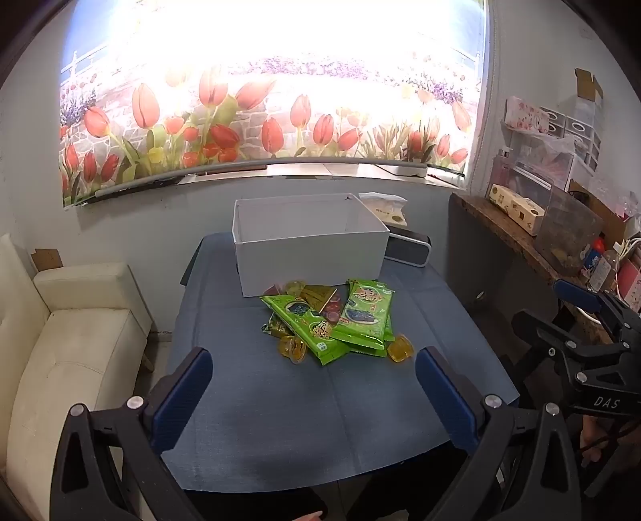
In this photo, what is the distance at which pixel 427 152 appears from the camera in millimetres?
729

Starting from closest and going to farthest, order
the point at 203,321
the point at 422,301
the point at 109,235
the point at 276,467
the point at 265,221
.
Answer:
the point at 276,467
the point at 203,321
the point at 422,301
the point at 265,221
the point at 109,235

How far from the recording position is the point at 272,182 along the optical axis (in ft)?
2.24

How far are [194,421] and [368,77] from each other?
85.8cm

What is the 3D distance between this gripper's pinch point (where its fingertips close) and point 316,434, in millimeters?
216

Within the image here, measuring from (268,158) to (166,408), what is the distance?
0.68m

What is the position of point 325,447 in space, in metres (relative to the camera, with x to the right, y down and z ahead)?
(0.011, 0.213, 0.255)

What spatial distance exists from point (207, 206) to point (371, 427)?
27.88 inches

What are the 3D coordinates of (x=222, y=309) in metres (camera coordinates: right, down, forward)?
(-0.171, 0.060, 0.426)

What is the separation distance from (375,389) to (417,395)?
6.7cm

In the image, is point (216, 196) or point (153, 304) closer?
point (216, 196)

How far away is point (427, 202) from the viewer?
80.4cm

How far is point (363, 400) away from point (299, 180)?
60.8cm

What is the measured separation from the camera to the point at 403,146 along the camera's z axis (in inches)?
27.26

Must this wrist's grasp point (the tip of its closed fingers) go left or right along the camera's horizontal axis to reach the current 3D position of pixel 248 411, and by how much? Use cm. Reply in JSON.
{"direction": "left", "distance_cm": 9.0}

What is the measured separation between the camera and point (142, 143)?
47.6 cm

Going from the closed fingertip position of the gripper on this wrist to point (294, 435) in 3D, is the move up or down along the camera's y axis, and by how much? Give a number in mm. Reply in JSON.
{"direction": "down", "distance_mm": 166}

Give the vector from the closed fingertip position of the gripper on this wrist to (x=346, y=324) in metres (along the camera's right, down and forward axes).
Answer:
(0.045, 0.035, 0.225)

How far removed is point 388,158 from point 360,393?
2.285 feet

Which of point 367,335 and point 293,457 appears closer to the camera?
point 293,457

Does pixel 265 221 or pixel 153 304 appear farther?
pixel 153 304

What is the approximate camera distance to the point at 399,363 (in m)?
0.36

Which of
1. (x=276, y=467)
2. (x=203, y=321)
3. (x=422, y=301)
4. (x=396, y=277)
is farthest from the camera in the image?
(x=396, y=277)

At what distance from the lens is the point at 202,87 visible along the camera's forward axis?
439mm

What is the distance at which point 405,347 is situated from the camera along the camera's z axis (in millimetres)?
352

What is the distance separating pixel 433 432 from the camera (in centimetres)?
26.6

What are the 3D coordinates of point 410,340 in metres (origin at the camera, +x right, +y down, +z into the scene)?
(0.164, 0.109, 0.397)
